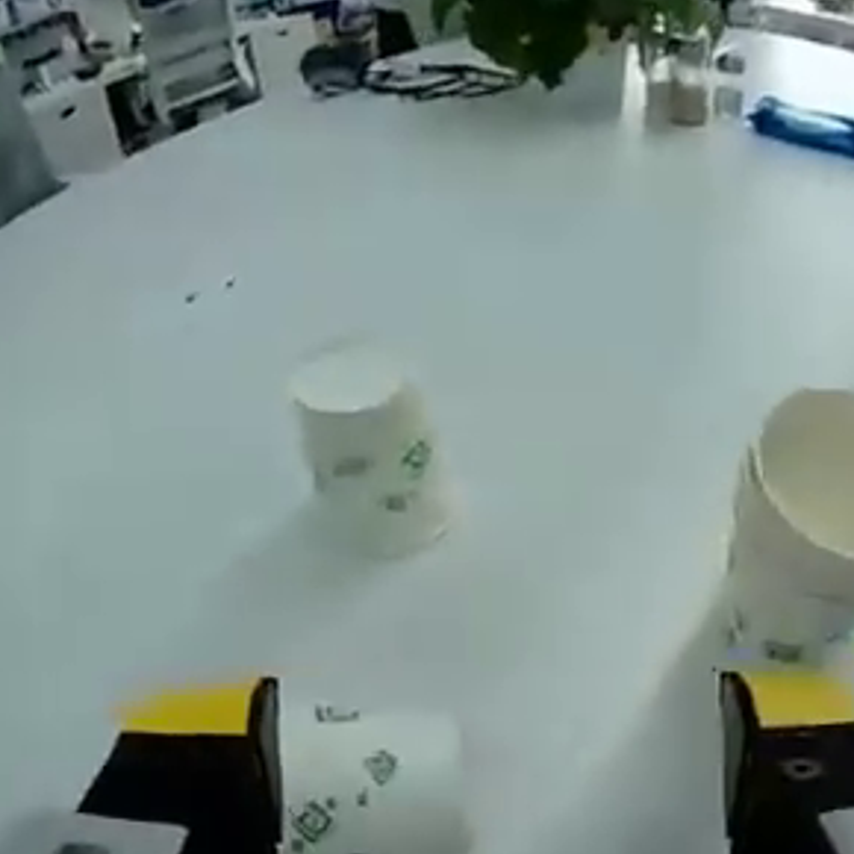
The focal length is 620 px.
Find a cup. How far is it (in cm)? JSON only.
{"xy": [372, 449], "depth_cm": 24.6}
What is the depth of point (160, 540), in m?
0.290
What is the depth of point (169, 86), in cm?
236.2
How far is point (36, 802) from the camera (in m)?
0.173
